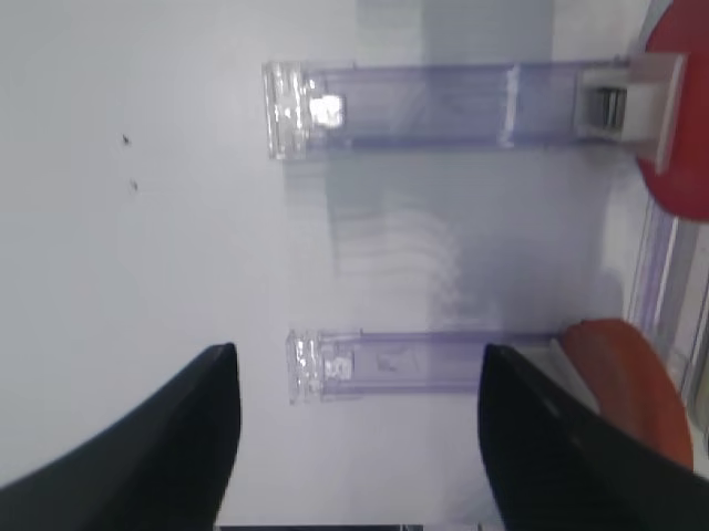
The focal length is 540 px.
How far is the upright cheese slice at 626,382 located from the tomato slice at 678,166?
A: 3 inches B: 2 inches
A
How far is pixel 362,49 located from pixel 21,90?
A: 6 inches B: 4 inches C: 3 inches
A
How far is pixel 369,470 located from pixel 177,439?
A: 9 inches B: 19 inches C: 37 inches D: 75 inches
A
